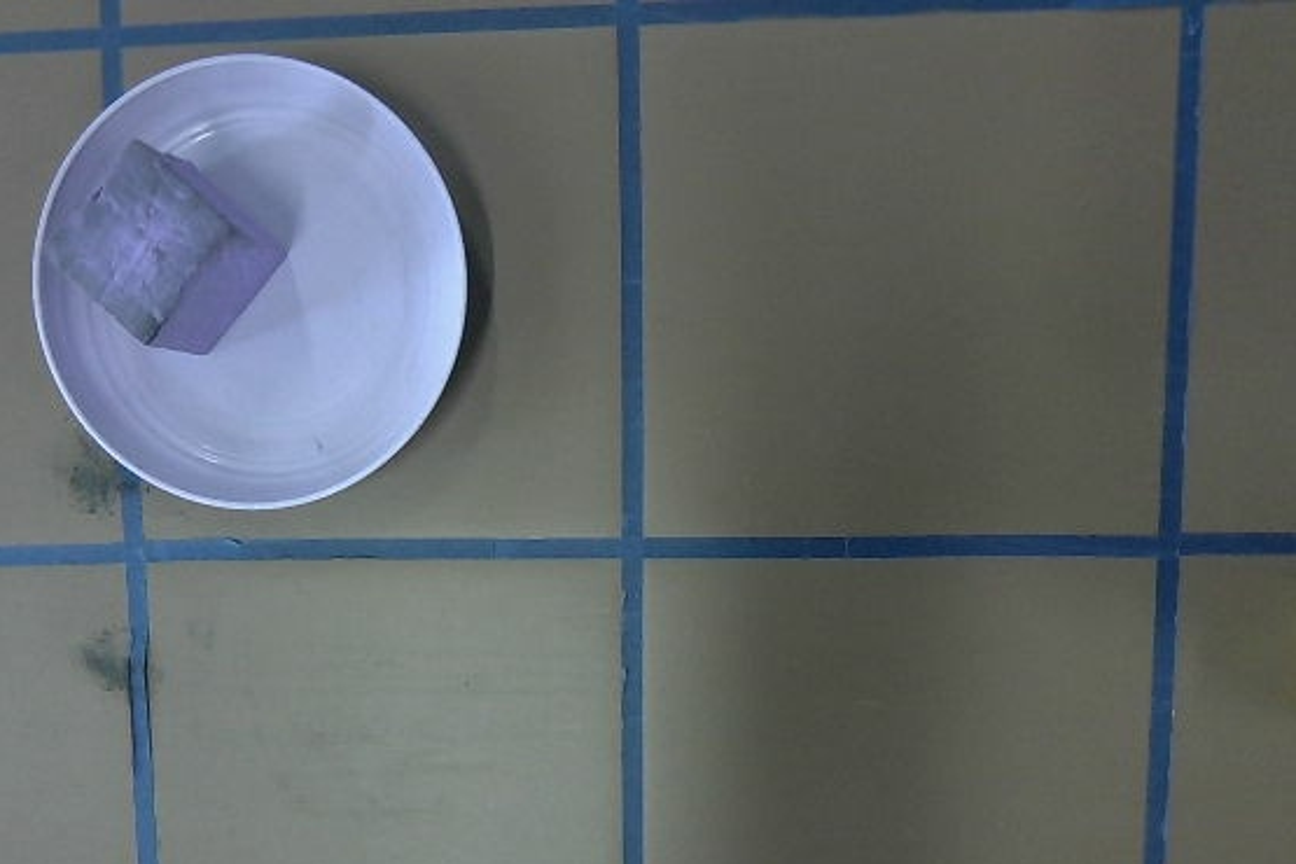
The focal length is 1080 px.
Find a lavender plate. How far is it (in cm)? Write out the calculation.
Position in the image: (358, 351)
Opposite edges: (251, 54), (251, 507)
Size in pixels = 507 − 54 = 453 px
Actual size ≈ 19.9 cm
Depth = focal length × actual size ÷ size in pixels = 1080 × 19.9 ÷ 453 = 47.4 cm
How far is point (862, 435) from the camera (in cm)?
49.0
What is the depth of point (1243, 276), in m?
0.471
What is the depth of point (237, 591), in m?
0.519
